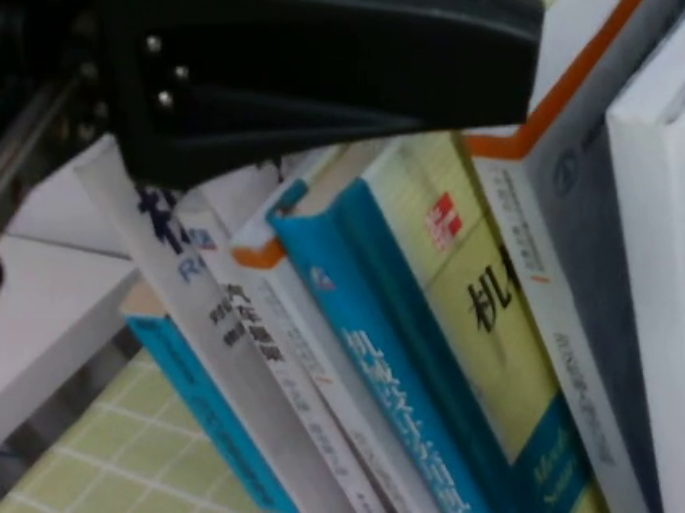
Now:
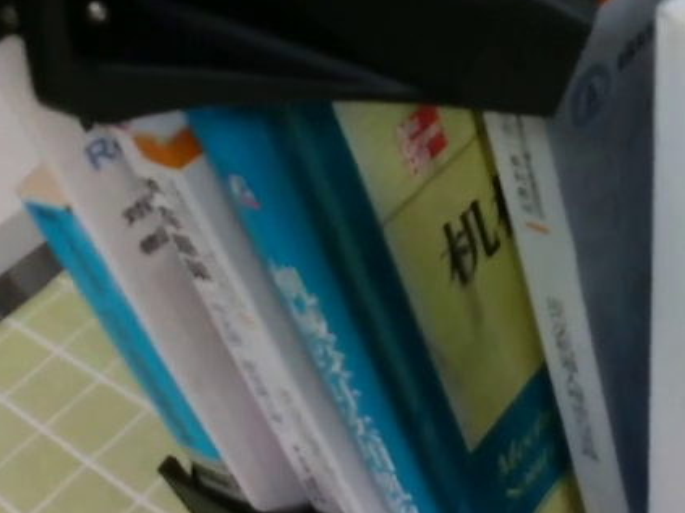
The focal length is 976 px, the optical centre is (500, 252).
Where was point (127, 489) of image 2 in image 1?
out of view
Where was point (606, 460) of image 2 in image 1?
[620, 461]
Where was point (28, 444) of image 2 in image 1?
out of view
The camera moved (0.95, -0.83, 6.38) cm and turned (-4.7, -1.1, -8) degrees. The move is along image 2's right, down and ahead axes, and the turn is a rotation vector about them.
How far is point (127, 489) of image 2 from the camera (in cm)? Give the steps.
In image 1: out of view, so can't triangulate
Depth by eye ≈ 49.0 cm
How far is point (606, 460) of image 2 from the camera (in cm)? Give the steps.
In image 1: (620, 461)
Lens distortion: small
Corrected for the turn = (620, 461) rotated by (4.7, 1.1, 8) degrees = (613, 395)
Disparity in y = 395 − 460 = -65 px
Pixels from centre = 395 − 252 = 143 px
Depth = (focal length × move down − pixels from centre × move ahead) ÷ disparity = (976 × (-0.83) − 143 × 6.38) ÷ (-65) = (-810.08 − 912.34) ÷ (-65) = -1722.42 ÷ (-65) = 26.5 cm
